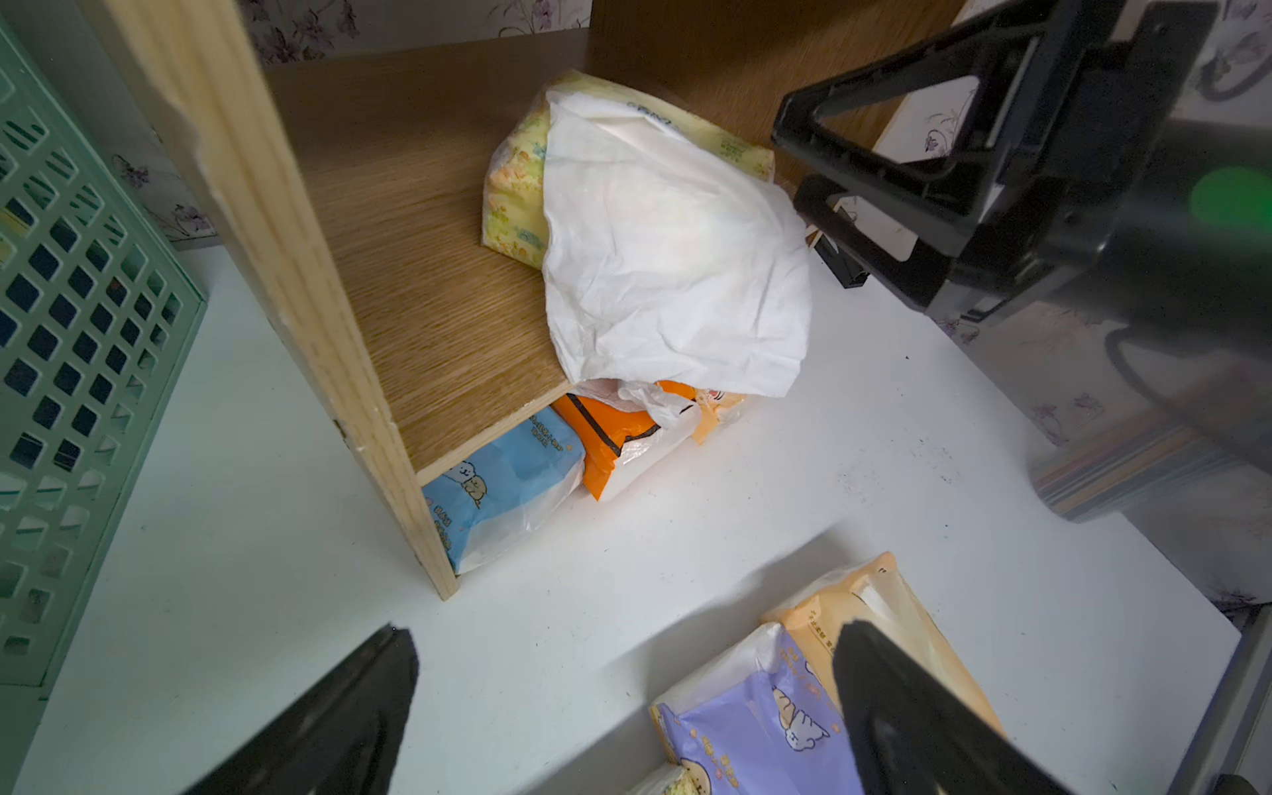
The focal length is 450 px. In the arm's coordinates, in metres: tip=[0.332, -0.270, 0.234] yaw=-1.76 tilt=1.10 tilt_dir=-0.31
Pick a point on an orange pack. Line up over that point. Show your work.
Orange pack: pixel (607, 426)
Going straight down, the gripper lands at: (546, 701)
Offset right in the image ≈ 0.016 m
Offset up in the image ≈ 0.130 m
Image right, in the arm's axes = (cos(yaw), sin(yaw)) = (cos(-1.76), sin(-1.76)) = (-0.188, -0.982)
Image up, in the arm's axes = (-sin(yaw), cos(yaw)) = (0.982, -0.188)
Move = offset right · image right + offset up · image up = 0.016 · (-0.188, -0.982) + 0.130 · (0.982, -0.188) = (0.125, -0.040) m
Target = tip + move = (0.332, -0.270) + (0.125, -0.040) = (0.457, -0.310) m
Distance to move = √(0.125² + (-0.040)²) = 0.131 m
Lined up to begin with (within 0.02 m)? 0.131 ≥ 0.02, so no
